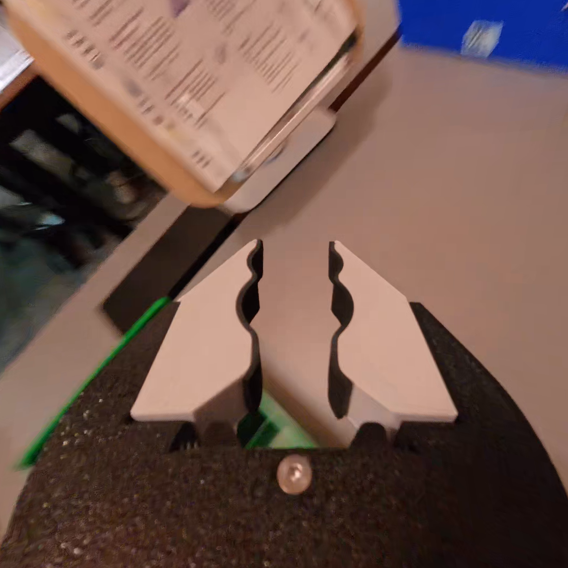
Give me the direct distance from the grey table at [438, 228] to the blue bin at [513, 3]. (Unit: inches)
~12 inches.
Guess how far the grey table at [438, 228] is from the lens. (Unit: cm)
~35 centimeters.
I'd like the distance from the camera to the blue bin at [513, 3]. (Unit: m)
~0.34 meters.
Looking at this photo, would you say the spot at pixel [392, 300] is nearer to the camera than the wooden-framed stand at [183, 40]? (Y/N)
Y.
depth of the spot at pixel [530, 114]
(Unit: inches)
~14 inches.
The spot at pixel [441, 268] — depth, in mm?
~328 millimeters.
